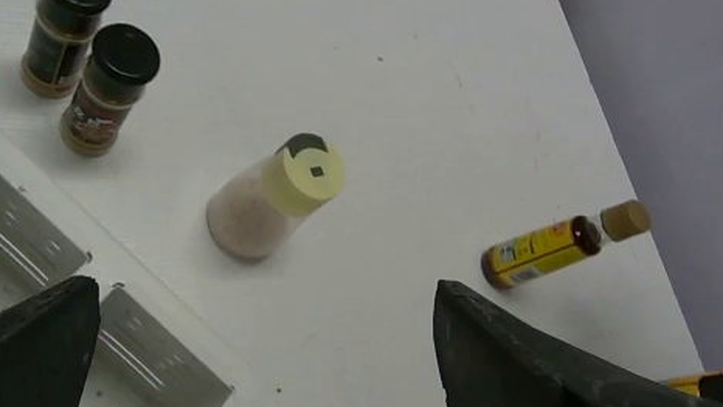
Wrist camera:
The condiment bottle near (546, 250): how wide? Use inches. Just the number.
1.5
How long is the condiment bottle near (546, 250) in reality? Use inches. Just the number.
5.9
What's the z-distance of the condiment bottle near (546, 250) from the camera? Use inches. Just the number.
21.2
